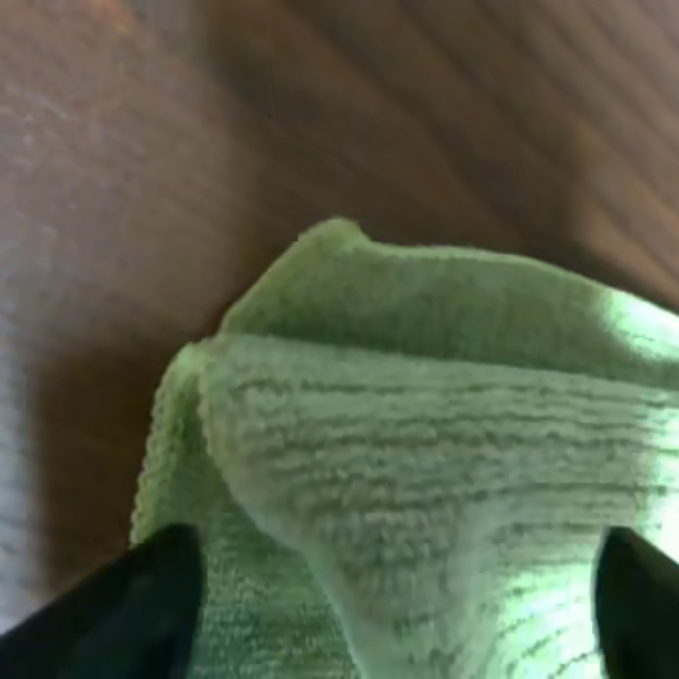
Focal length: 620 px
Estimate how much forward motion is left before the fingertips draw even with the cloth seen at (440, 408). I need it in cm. That'd be 2.5cm.
